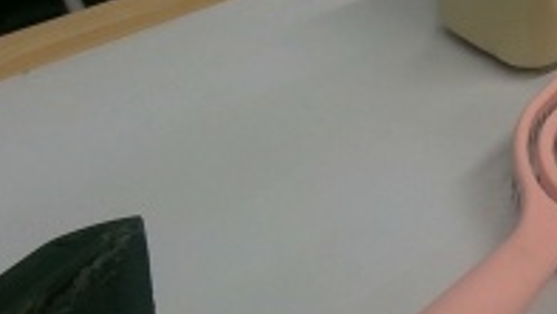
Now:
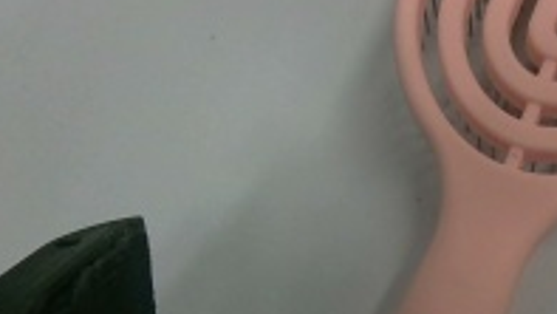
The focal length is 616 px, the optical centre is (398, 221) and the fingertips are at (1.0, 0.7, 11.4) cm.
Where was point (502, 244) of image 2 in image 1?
[552, 241]
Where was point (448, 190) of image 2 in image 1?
[525, 214]
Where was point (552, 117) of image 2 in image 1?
out of view
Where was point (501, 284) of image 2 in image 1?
[548, 260]
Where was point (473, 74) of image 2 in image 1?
[555, 161]
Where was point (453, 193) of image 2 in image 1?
[528, 215]
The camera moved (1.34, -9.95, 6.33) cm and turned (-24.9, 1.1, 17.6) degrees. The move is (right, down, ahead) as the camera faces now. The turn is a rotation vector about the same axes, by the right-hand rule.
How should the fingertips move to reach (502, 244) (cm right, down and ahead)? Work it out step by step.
Match in image 1: (552, 241)
Lens distortion: small
Without the rotation = (552, 241) rotated by (24.9, -1.1, -17.6) degrees = (509, -89)
Shift in y = -89 - 244 = -333 px
Pixels from centre = -89 - 221 = -310 px
Depth = (focal length · move down - pixels from centre · move ahead) / shift = (616 · (-9.95) - (-310) · 6.33) / (-333) = (-6129.2 - (-1962.3)) / (-333) = -4166.9 / (-333) = 12.5 cm
Right of the camera = (x - centre x) · depth / focal length = (502 - 398) · 12.5 / 616 = 2.1 cm
Down from the camera = (y - centre y) · depth / focal length = (244 - 221) · 12.5 / 616 = 0.5 cm
Offset = (right, down, depth) - fingertips = (2.1, 0.5, 12.5) - (1.0, 0.7, 11.4) = (1.1, -0.2, 1.1) cm
Between the fingers? maybe
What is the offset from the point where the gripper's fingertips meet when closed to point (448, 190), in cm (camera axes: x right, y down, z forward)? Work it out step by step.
Match in image 1: (525, 214)
Lens distortion: small
Without the rotation = (525, 214) rotated by (24.9, -1.1, -17.6) degrees = (474, -112)
Shift in y = -112 - 190 = -302 px
Pixels from centre = -112 - 221 = -333 px
Depth = (focal length · move down - pixels from centre · move ahead) / shift = (616 · (-9.95) - (-333) · 6.33) / (-302) = (-6129.2 - (-2107.89)) / (-302) = -4021.31 / (-302) = 13.3 cm
Right of the camera = (x - centre x) · depth / focal length = (448 - 398) · 13.3 / 616 = 1.1 cm
Down from the camera = (y - centre y) · depth / focal length = (190 - 221) · 13.3 / 616 = -0.7 cm
Offset = (right, down, depth) - fingertips = (1.1, -0.7, 13.3) - (1.0, 0.7, 11.4) = (0.1, -1.4, 1.9) cm
Between the fingers? no
